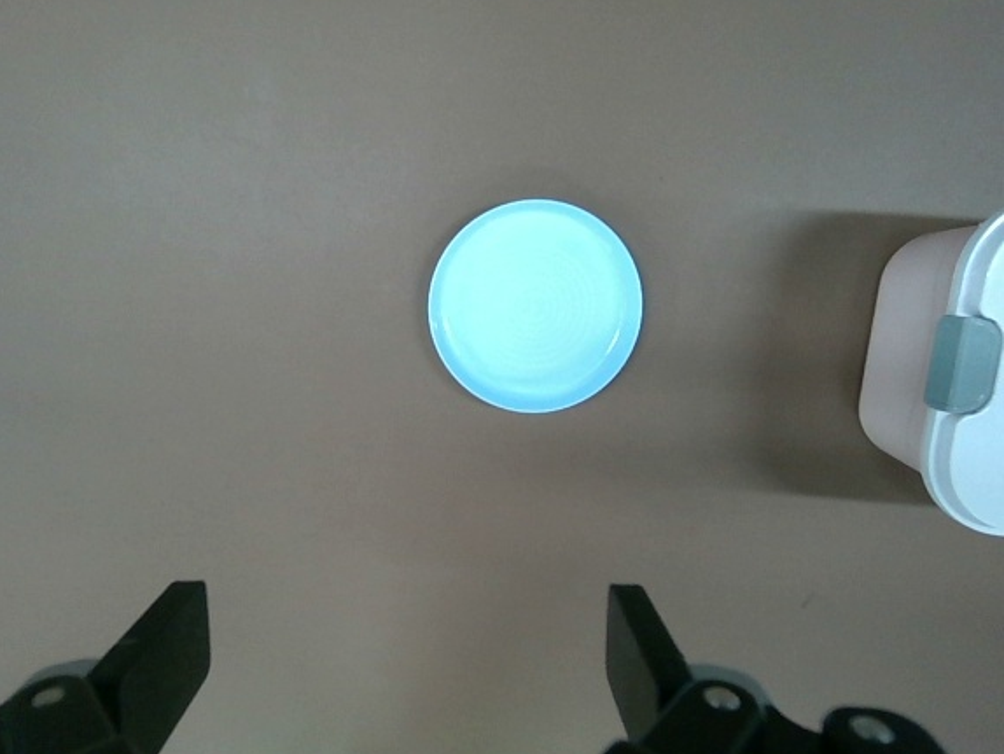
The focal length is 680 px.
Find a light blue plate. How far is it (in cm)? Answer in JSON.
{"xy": [536, 293], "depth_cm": 60.1}
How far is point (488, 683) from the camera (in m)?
0.67
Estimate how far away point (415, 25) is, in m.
0.58
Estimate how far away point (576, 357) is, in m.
0.61
